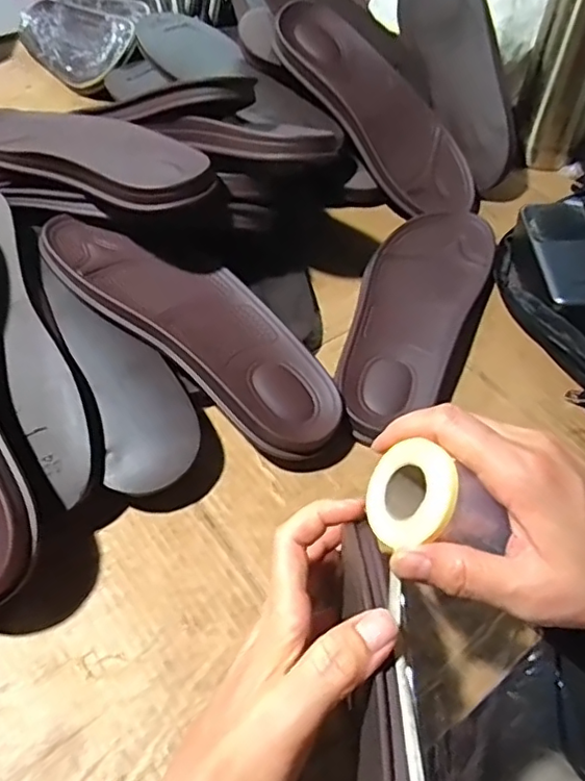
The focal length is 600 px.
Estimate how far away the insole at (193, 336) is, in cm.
43.4
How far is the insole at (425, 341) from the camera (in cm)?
48.7
